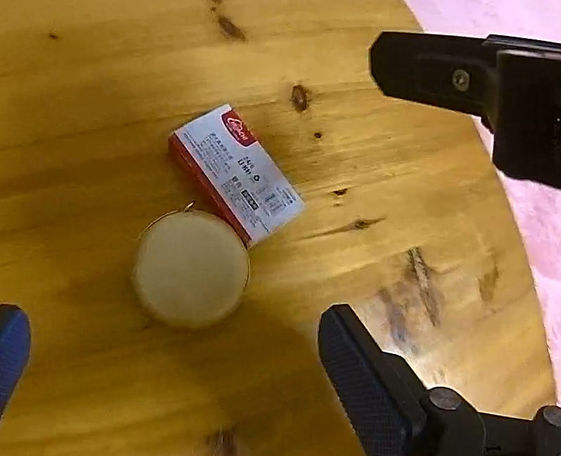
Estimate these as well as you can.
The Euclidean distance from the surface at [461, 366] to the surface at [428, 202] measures 8.5 centimeters.
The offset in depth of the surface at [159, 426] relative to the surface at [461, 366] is -3.9 centimeters.
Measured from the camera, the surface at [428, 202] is 22.1 centimeters away.
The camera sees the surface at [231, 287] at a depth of 17.3 centimeters.
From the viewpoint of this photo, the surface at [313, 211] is 20.2 centimeters away.
